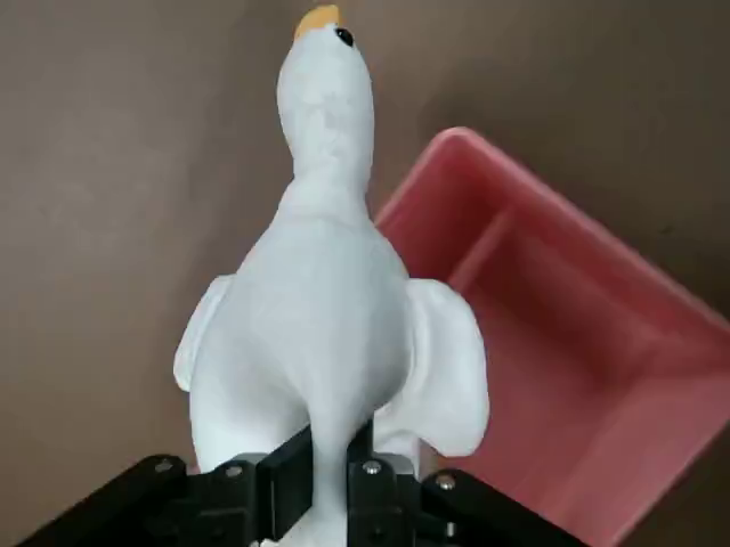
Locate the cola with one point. Not found.
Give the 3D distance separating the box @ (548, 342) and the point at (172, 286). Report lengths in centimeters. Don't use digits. Thirty-two centimetres.
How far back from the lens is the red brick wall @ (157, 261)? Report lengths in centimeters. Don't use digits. No red brick wall in this image.
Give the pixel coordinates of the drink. Not in frame.
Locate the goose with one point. (330, 319)
